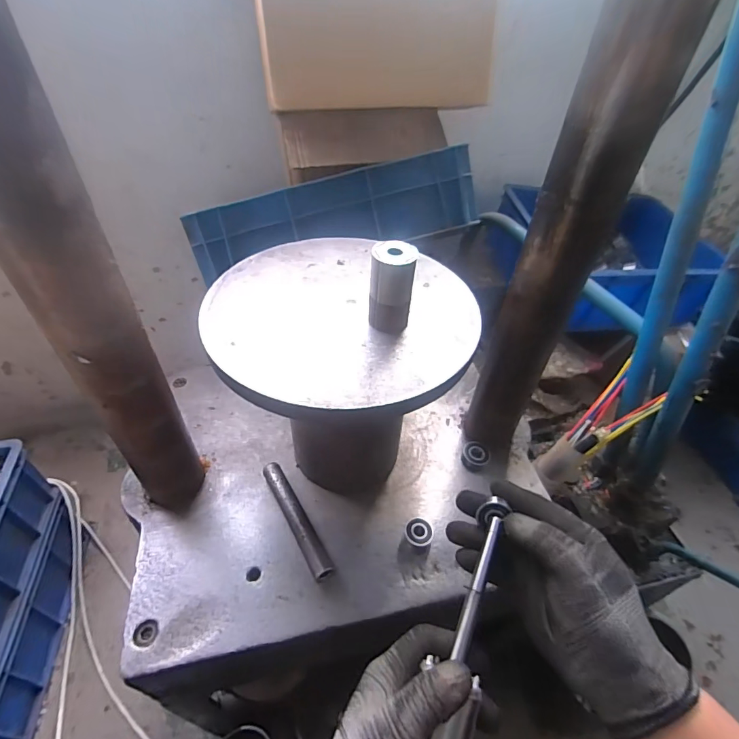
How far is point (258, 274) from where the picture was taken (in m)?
0.439

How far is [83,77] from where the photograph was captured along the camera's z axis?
0.623 metres

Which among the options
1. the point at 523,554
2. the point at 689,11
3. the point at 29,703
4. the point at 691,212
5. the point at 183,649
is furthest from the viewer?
the point at 29,703

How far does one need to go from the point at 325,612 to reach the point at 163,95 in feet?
2.614

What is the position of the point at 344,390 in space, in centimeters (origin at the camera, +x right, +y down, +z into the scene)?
(-2.0, 1.7, 32.6)

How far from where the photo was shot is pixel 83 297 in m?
0.280

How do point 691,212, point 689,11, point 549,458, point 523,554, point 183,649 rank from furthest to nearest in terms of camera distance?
point 549,458 → point 691,212 → point 183,649 → point 523,554 → point 689,11

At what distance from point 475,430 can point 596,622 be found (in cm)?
27.4

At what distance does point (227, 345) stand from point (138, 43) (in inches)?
23.23

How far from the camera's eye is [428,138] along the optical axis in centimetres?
62.1

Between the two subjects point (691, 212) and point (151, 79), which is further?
point (151, 79)

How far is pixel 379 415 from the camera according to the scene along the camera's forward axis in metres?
0.474

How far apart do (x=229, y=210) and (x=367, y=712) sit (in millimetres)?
579

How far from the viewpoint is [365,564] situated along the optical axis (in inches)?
17.09

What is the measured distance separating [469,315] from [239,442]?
32.4 cm

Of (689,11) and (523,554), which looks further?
(523,554)

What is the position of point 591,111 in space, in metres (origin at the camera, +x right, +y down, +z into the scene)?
(0.154, -0.180, 0.290)

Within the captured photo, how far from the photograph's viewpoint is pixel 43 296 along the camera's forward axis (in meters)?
0.275

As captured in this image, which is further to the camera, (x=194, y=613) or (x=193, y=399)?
(x=193, y=399)

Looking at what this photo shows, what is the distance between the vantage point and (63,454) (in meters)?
0.994

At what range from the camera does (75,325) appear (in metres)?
0.292

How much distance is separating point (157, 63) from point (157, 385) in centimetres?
58.2

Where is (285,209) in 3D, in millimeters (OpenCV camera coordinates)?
(-120, -229, 598)
